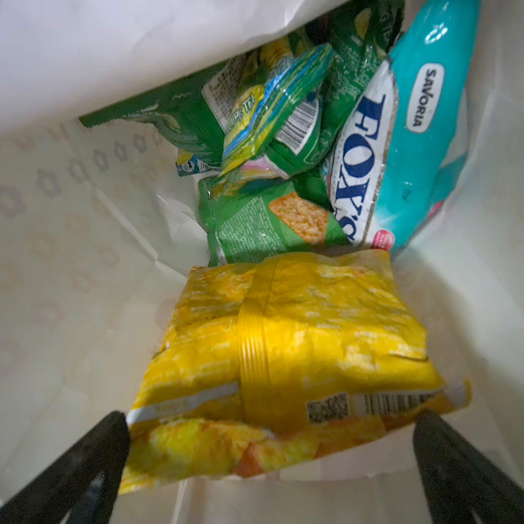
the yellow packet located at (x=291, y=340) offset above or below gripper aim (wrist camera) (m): 0.007 up
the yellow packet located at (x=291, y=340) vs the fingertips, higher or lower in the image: higher
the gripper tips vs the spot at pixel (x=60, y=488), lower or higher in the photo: higher
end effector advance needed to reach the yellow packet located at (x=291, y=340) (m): 0.030
